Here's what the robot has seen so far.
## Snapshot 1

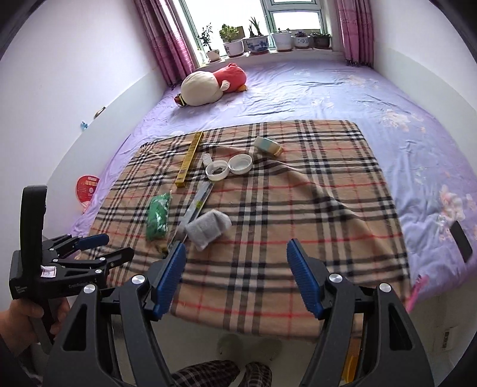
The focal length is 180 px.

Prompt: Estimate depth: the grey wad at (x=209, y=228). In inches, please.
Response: about 8.9 inches

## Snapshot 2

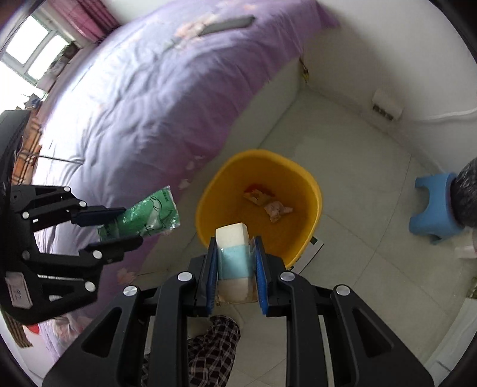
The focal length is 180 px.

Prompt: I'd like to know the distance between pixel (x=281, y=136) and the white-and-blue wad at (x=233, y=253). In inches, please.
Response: about 29.1 inches

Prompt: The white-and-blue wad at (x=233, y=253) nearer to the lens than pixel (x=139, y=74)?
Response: yes

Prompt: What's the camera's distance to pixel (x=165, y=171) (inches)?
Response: about 12.9 inches

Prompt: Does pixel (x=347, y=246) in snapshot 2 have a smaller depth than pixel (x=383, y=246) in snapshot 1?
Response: no

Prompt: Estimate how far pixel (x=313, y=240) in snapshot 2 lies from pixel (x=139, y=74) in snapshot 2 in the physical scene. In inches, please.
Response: about 28.3 inches

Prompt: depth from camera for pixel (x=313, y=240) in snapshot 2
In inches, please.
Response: about 19.9 inches

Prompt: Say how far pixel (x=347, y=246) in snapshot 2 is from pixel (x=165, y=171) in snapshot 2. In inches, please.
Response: about 26.1 inches

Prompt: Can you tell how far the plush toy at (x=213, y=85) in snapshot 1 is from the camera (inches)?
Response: about 42.7 inches

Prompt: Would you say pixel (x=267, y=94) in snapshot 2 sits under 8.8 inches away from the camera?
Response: no

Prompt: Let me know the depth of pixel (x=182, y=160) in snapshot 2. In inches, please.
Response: about 13.6 inches

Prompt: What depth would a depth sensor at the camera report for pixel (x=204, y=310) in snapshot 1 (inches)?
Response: about 7.1 inches

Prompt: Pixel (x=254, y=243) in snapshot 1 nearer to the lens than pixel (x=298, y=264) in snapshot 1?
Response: no

